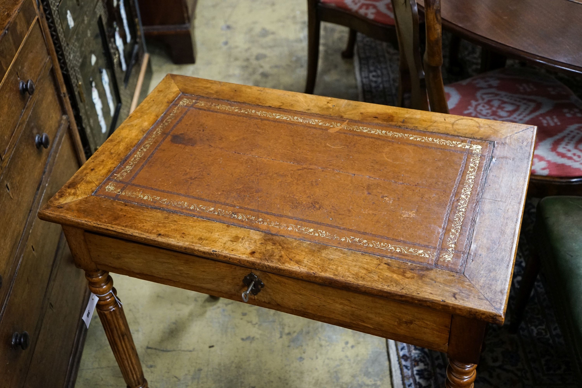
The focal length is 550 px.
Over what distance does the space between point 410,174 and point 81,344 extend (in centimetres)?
117

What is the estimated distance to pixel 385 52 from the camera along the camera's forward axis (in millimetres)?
3080

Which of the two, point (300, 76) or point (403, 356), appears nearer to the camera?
point (403, 356)

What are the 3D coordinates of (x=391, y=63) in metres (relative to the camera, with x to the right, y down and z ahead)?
(0.55, -0.71, 2.98)

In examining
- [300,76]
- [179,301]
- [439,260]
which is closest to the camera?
[439,260]

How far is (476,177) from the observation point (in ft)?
3.86

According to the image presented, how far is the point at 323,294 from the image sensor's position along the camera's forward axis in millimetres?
1035

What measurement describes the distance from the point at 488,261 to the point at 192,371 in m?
1.04

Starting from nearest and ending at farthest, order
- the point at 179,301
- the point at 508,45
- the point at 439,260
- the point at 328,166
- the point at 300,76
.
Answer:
the point at 439,260, the point at 328,166, the point at 508,45, the point at 179,301, the point at 300,76

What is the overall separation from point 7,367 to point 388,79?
222 cm

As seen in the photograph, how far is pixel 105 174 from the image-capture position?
122cm

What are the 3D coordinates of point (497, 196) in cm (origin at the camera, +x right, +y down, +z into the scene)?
(43, 1, 112)

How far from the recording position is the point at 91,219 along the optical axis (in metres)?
1.09

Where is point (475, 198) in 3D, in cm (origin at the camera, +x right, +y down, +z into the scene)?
(38, 1, 113)

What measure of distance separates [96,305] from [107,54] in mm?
1249

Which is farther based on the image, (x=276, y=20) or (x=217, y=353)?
(x=276, y=20)

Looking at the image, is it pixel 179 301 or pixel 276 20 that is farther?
pixel 276 20

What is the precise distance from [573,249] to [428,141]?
439mm

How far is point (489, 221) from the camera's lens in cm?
108

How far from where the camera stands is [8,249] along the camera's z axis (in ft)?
4.15

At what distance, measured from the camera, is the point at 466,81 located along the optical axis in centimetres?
192

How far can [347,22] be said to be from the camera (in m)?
2.32

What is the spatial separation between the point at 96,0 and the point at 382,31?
111 cm
